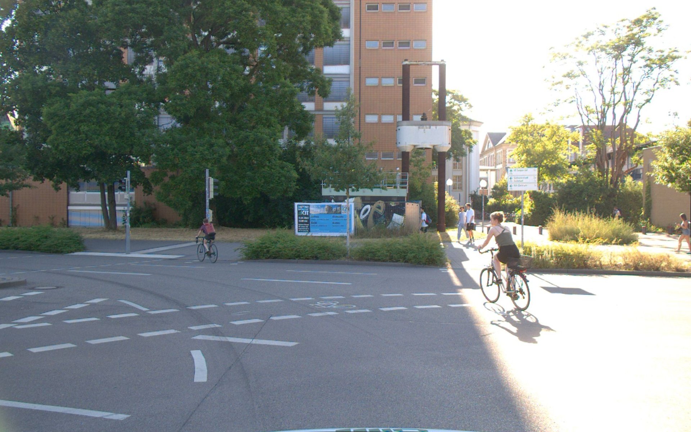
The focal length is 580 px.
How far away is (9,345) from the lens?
23.7 ft

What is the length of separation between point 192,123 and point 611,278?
24628mm

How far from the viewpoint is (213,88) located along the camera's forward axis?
1272 inches

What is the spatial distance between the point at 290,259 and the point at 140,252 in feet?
27.5

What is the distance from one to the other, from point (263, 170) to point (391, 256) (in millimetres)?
14466

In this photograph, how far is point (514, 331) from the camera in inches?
327

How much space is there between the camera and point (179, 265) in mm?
20524

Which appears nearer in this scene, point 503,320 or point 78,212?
point 503,320

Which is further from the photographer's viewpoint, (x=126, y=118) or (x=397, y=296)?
(x=126, y=118)

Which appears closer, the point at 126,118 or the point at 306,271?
the point at 306,271

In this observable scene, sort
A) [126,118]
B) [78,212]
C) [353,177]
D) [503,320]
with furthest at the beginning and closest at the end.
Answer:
1. [78,212]
2. [126,118]
3. [353,177]
4. [503,320]

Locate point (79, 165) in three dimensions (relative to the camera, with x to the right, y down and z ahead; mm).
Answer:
(-17093, -2836, 36586)

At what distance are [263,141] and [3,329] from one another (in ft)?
84.3

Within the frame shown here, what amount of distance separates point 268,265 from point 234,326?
11.9 meters

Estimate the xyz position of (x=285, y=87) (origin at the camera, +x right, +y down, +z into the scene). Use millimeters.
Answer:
(-3996, -7285, 35574)

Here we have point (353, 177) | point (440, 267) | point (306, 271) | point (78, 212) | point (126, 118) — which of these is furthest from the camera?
point (78, 212)

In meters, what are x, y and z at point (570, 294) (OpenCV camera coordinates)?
(4.93, 1.75, 13.02)

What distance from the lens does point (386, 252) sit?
21.3 meters

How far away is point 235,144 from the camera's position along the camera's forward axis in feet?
109

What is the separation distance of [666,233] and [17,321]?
117 feet

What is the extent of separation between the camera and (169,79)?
31.5m

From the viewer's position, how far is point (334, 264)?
70.1ft

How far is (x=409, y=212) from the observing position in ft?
108
